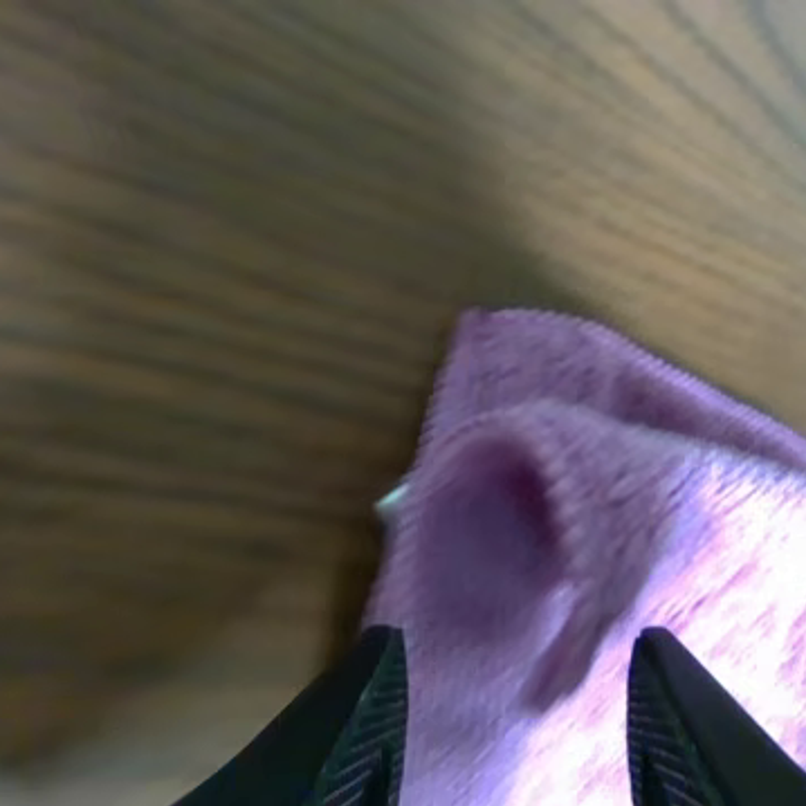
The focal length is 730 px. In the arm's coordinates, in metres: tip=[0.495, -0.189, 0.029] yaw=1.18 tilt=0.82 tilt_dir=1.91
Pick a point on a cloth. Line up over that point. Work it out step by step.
Cloth: pixel (623, 508)
Spot straight below the gripper: (403, 625)
Gap right in the image: about 0.041 m
Gap up in the image: about 0.017 m
Image right, in the arm's axes = (cos(yaw), sin(yaw)) = (cos(1.18), sin(1.18)) = (0.381, 0.925)
Image up, in the arm's axes = (-sin(yaw), cos(yaw)) = (-0.925, 0.381)
Move = gap right * image right + gap up * image up = 0.041 * (0.381, 0.925) + 0.017 * (-0.925, 0.381) = (0.000, 0.044) m
Target = tip + move = (0.495, -0.189) + (0.000, 0.044) = (0.495, -0.145) m
Length of the move = sqrt(0.000^2 + 0.044^2) = 0.044 m
Lined up already (within 0.02 m)? 0.044 >= 0.02, so no
